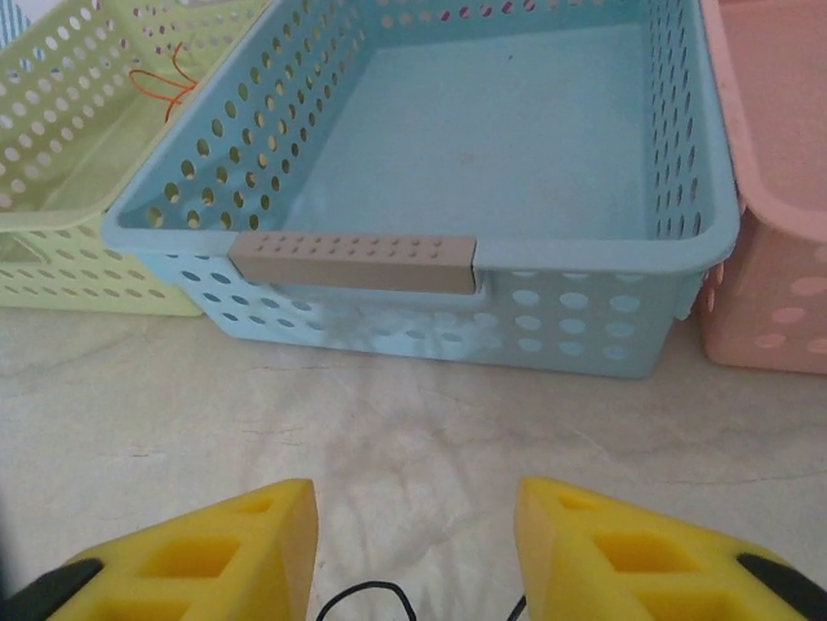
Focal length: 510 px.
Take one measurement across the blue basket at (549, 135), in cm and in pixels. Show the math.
Physical size ≈ 20.7 cm
Edges: (127, 188), (733, 188)
Size in the image = 733 − 127 = 606 px
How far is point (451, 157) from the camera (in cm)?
29.4
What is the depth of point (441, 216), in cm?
26.7
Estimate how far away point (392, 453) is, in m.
0.199
